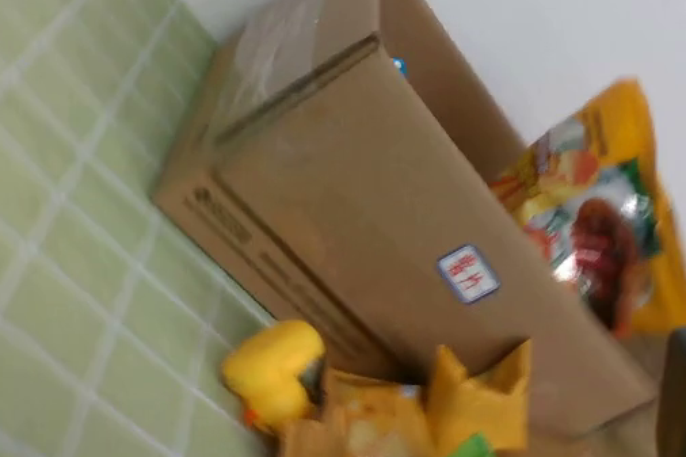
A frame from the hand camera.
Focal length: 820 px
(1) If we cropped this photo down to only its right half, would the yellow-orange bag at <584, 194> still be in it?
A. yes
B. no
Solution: A
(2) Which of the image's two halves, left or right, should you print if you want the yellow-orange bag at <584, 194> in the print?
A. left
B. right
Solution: B
